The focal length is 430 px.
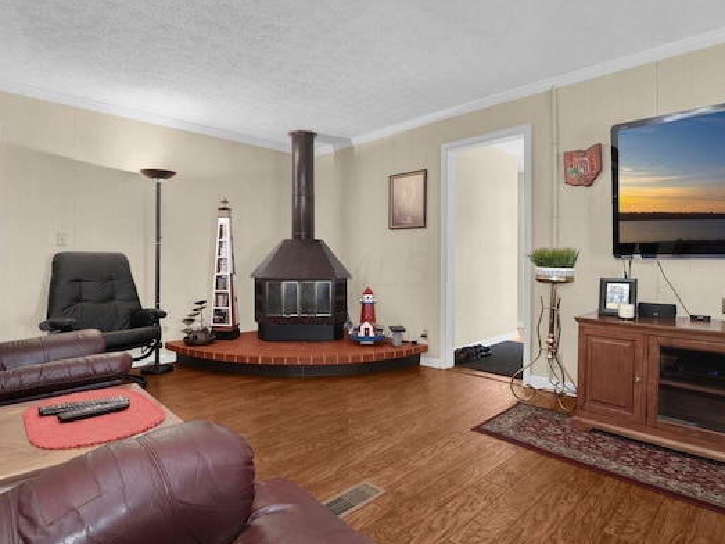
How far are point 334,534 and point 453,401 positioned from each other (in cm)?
256

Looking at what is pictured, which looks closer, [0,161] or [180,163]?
[0,161]

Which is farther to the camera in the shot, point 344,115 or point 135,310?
point 344,115

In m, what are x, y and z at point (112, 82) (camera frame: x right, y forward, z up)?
(-1.97, 3.27, 1.49)

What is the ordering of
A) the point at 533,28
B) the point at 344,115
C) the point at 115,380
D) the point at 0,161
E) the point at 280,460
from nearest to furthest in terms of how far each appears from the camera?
the point at 115,380 < the point at 280,460 < the point at 533,28 < the point at 0,161 < the point at 344,115

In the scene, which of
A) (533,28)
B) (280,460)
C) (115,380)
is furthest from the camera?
(533,28)

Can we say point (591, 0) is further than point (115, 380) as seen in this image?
Yes

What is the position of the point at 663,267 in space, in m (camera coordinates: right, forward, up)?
(1.95, 2.91, 0.03)

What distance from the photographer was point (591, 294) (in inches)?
127

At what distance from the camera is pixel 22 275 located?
3346 mm

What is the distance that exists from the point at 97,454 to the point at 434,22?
270cm

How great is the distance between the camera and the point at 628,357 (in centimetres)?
252

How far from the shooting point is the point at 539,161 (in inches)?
138

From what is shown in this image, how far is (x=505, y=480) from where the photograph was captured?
6.77ft

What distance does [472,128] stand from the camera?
3894 millimetres

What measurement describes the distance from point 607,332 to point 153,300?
381 centimetres

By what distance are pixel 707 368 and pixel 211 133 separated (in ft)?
14.6

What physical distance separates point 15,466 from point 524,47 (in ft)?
10.8

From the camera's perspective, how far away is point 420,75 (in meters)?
3.28

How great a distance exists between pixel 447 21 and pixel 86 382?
262 centimetres

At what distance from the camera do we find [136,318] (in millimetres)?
3435

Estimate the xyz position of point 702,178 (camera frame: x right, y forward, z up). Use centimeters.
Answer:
(205, 272, 57)

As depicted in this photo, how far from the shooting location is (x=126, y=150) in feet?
12.8
